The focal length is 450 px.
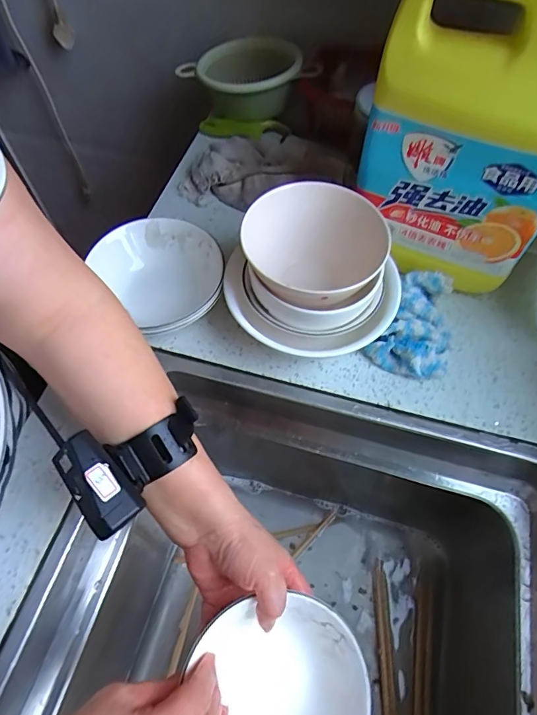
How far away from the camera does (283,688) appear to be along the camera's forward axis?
0.344 m

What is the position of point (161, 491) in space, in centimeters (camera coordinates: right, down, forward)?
(-8.0, 9.9, 33.6)

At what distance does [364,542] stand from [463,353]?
28.6 cm

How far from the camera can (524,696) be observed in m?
0.367

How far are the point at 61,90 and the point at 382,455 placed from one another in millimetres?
834

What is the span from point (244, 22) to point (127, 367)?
2.022 feet

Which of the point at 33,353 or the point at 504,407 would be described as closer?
the point at 33,353

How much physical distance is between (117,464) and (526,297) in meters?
0.440

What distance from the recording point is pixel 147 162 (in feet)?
3.003

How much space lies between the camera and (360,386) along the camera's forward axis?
442mm

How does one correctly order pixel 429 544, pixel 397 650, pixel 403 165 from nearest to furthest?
pixel 403 165
pixel 397 650
pixel 429 544

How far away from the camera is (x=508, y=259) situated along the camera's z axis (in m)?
0.425

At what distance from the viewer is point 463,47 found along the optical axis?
1.090 feet

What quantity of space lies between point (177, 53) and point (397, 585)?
33.31 inches

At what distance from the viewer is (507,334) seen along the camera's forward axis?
1.534 ft

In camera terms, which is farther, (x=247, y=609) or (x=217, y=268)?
(x=217, y=268)

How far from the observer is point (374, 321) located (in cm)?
41.5

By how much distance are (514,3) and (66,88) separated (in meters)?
0.767

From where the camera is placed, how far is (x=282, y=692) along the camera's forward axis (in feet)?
1.124

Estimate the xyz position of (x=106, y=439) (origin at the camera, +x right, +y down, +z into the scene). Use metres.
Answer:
(-0.119, 0.060, 0.332)

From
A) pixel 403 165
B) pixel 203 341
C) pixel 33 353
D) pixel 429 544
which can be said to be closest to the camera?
pixel 33 353

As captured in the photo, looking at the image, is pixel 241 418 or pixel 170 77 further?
pixel 170 77

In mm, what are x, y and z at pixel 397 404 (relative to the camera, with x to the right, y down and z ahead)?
(124, 45, 432)
